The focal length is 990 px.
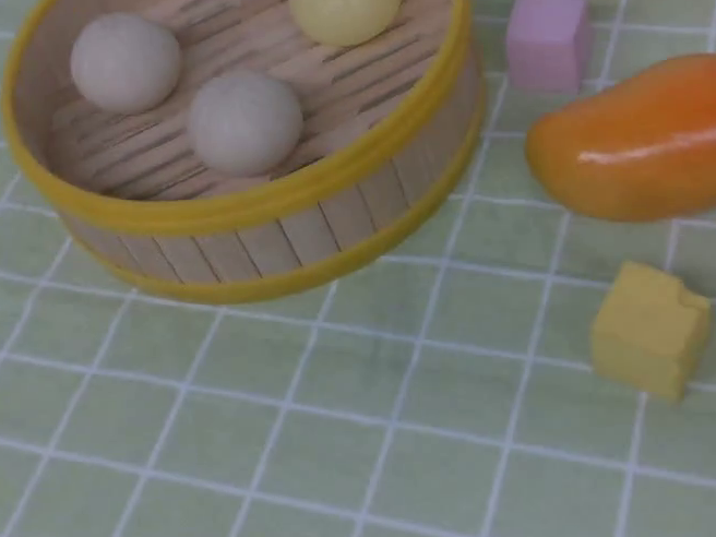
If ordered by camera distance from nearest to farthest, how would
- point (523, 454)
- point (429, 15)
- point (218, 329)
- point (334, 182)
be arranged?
1. point (523, 454)
2. point (334, 182)
3. point (218, 329)
4. point (429, 15)

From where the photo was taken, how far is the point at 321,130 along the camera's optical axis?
47.6 cm

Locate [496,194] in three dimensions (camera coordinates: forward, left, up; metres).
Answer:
(0.463, -0.065, 0.035)

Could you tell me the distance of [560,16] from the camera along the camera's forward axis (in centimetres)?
46.6

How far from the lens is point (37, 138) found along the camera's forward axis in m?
0.497

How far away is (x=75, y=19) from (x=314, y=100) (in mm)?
135

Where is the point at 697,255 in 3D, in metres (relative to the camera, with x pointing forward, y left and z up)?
(0.417, -0.146, 0.005)

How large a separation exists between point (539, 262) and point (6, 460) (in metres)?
0.250

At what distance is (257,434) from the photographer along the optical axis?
0.426m

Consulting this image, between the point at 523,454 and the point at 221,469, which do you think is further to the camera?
the point at 221,469

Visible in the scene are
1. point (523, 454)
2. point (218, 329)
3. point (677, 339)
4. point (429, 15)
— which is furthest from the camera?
point (429, 15)

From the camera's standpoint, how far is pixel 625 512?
1.195ft

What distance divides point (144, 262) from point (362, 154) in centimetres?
11.3

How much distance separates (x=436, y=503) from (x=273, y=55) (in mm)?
250

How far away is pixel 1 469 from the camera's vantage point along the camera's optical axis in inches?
17.76

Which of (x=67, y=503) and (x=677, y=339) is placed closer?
(x=677, y=339)

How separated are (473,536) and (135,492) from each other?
145 millimetres

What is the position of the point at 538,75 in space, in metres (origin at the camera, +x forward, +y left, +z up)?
(0.482, -0.089, 0.095)

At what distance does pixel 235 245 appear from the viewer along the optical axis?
0.428m

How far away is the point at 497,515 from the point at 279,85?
0.214 metres

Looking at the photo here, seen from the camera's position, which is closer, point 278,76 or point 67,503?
point 67,503

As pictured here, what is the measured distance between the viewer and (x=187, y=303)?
1.557ft

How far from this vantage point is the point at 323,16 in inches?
19.07
